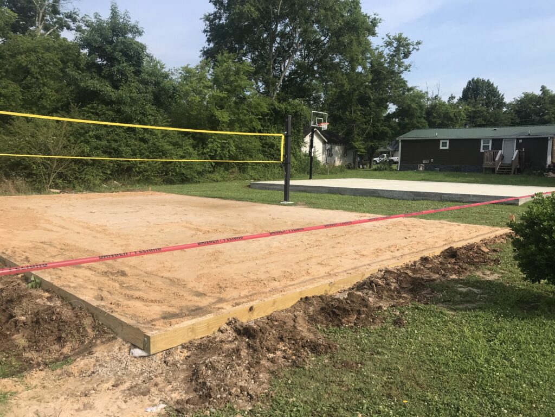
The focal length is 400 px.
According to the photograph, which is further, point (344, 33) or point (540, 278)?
point (344, 33)

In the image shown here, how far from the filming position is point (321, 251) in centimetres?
516

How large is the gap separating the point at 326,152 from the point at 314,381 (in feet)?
113

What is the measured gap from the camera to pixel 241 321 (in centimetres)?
305

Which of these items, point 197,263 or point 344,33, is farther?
point 344,33

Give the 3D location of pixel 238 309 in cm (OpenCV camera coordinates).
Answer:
(-30, 77, 305)

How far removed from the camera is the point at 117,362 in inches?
97.1

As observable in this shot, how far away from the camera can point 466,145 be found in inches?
1085

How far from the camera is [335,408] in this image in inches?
80.3

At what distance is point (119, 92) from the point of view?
17.5 metres

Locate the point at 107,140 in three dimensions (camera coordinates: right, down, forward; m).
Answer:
(-6.86, -2.74, 16.02)

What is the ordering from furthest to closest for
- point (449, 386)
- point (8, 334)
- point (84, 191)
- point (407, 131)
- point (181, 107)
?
point (407, 131)
point (181, 107)
point (84, 191)
point (8, 334)
point (449, 386)

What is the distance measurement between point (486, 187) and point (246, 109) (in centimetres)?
1310

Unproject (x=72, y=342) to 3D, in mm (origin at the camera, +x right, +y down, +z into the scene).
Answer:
(-1405, 917, 2732)

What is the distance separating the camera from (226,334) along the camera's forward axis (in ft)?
9.25

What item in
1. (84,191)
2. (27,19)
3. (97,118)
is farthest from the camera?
(27,19)

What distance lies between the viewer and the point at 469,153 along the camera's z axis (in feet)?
90.2

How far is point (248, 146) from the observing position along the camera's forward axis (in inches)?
810

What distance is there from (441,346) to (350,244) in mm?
2970

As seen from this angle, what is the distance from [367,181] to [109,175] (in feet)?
36.2

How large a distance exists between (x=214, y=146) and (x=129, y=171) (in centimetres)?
435

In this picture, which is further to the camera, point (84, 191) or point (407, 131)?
point (407, 131)

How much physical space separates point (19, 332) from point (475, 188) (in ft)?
46.2
